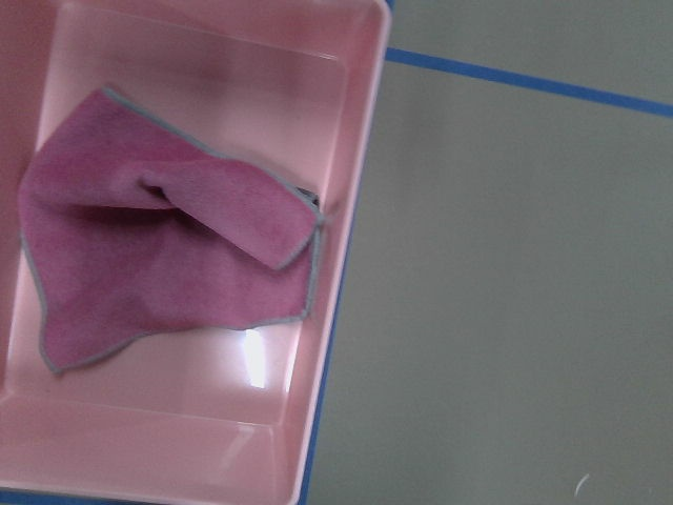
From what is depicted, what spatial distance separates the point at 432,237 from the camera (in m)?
0.405

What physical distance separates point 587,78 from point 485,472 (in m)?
0.349

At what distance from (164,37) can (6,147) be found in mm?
139

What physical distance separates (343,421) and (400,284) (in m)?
0.125

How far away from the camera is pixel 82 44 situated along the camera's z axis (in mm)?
367

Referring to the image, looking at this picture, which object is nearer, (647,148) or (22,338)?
(22,338)

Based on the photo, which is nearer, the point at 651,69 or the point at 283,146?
the point at 283,146

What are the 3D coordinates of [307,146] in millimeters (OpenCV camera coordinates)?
(-24, -83, 388)

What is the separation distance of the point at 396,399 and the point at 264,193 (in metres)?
0.206

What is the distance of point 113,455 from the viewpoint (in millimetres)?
337

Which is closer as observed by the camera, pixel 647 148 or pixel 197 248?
pixel 197 248

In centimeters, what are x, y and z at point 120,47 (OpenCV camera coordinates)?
(-16.5, -15.4, 36.9)

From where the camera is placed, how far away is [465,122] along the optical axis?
39.9cm

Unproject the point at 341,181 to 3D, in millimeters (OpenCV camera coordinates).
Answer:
(2, -48, 337)

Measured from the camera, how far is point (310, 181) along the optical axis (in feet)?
1.281

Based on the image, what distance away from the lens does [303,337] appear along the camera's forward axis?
38.1cm

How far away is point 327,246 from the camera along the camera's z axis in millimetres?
344

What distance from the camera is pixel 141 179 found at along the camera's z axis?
0.341 metres

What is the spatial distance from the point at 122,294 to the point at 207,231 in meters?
0.081

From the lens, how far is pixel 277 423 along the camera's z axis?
0.405 m

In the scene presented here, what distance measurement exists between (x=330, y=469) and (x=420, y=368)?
11.5 centimetres
